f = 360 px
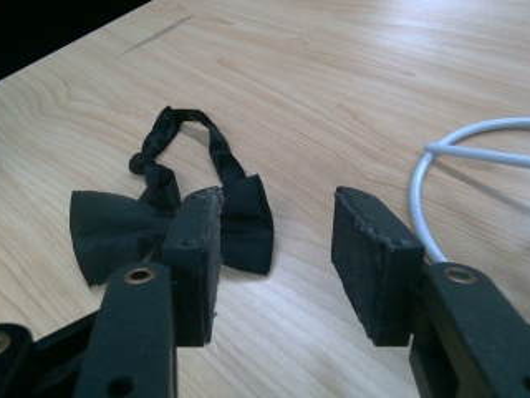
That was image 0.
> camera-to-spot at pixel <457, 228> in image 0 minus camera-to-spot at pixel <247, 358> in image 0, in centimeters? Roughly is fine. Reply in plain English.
The spot at pixel <457, 228> in image 0 is farther by 3 centimeters.
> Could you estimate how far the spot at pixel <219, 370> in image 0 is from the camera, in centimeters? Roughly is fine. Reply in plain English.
Its depth is about 15 centimeters.
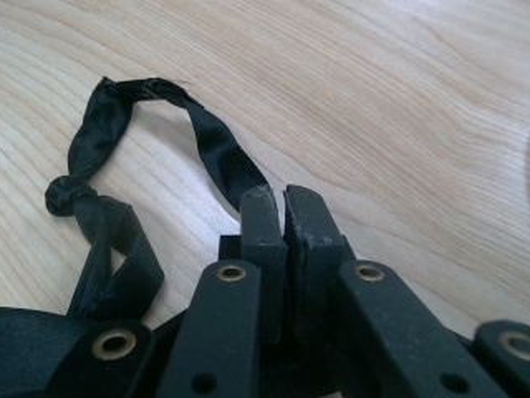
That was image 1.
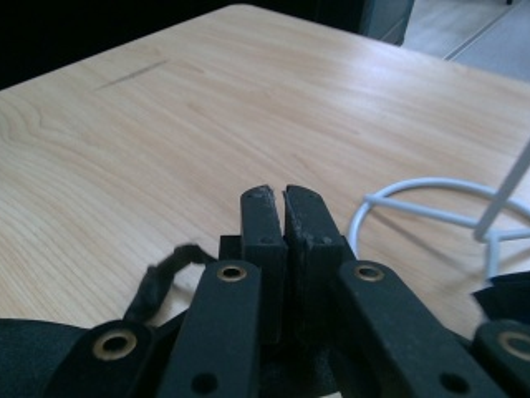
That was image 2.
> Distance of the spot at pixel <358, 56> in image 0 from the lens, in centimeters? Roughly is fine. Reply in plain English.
28 centimeters or so.
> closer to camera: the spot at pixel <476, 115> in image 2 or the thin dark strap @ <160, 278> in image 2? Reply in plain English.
The thin dark strap @ <160, 278> in image 2, it seems.
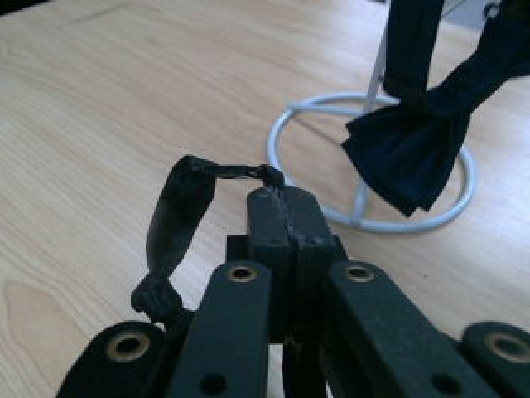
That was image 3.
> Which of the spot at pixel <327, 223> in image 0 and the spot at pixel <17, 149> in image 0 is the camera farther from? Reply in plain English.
It would be the spot at pixel <17, 149> in image 0.
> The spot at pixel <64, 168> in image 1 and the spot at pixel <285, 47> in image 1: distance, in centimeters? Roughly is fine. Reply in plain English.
Just about 10 centimeters.
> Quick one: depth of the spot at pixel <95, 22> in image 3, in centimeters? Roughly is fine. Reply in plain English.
Its depth is about 38 centimeters.
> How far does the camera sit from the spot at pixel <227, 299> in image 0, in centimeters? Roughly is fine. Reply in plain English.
The spot at pixel <227, 299> in image 0 sits about 17 centimeters away.
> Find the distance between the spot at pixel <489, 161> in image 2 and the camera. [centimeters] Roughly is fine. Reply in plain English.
Depth: 27 centimeters.
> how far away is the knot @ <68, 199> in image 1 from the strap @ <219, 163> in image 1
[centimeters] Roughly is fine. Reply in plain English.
About 5 centimeters.
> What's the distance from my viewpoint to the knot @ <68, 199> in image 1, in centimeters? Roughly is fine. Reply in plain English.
Somewhere near 12 centimeters.
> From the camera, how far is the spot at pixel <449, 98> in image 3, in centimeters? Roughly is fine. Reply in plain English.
About 14 centimeters from the camera.
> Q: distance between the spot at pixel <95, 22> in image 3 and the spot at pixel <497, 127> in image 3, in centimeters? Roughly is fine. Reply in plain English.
Straight line: 39 centimeters.
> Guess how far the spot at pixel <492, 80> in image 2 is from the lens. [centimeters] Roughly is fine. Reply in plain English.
That's 37 centimeters.
